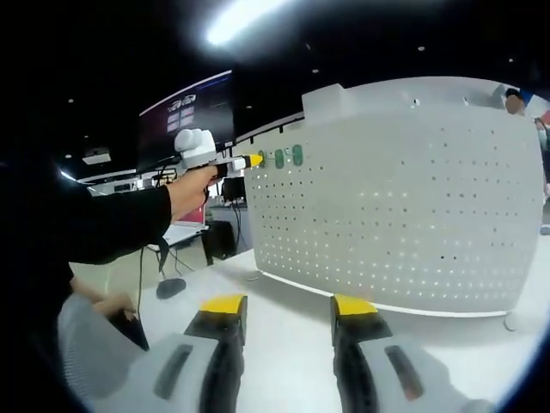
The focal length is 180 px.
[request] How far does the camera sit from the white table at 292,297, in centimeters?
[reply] 39.5 cm.
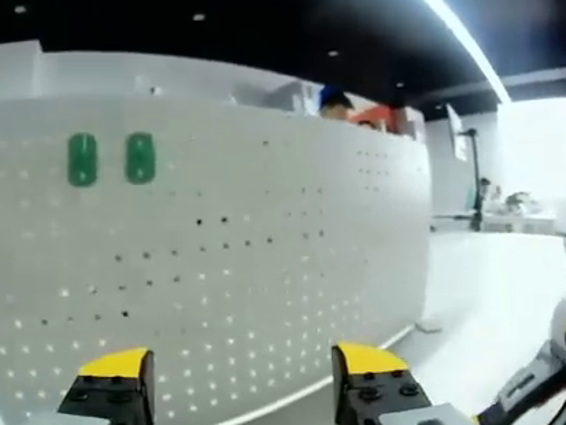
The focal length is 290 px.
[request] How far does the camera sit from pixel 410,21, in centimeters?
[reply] 243.8 cm.
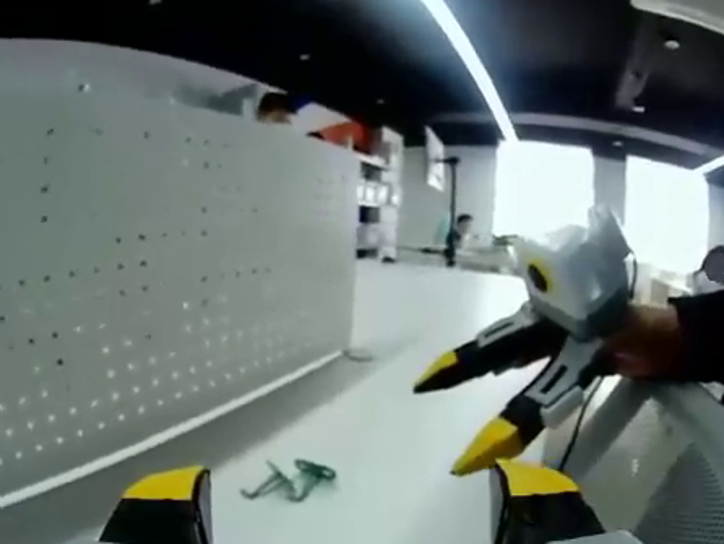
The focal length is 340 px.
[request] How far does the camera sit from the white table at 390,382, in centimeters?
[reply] 52.2 cm.
